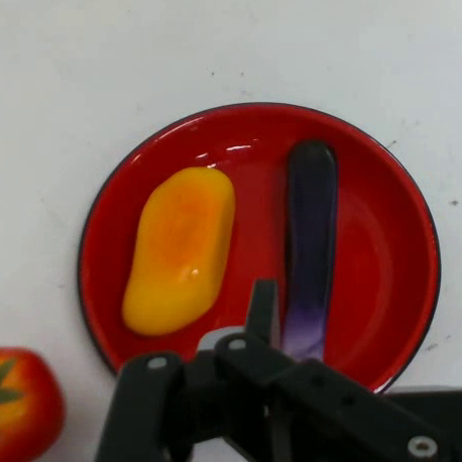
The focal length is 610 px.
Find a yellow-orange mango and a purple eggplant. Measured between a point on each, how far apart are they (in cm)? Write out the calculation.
Yellow-orange mango: at (181, 251), depth ≈ 39.3 cm
Purple eggplant: at (309, 251), depth ≈ 41.6 cm
Offset in the image plane ≈ 8.2 cm
Depth offset = 41.6 − 39.3 = 2.3 cm
Straight-line distance = √(offset in the image plane² + depth offset²) = √(8.2² + 2.3²) = 8.5 cm
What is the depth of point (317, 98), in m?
0.523
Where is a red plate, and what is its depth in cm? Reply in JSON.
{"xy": [391, 231], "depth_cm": 45.8}
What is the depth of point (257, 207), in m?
0.473
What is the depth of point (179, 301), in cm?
38.5
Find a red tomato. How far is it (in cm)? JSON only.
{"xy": [18, 402], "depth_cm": 33.9}
